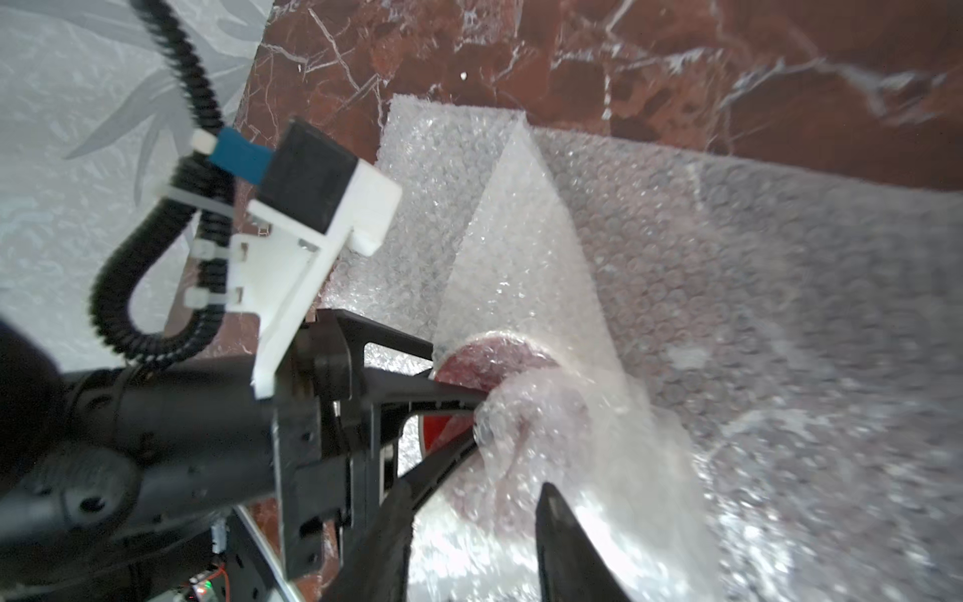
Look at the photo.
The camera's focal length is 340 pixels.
[request] which direction should the robot hand go, and how much, to face the bubble wrap at (777,281) straight on
[centimetres]
[reply] right by 15.5 and up by 2.1
[request] How far forward, along the gripper's axis, is the bubble wrap at (777,281) from the tips of the jaws? [centimetres] Leave out the unit.
[reply] 9.7
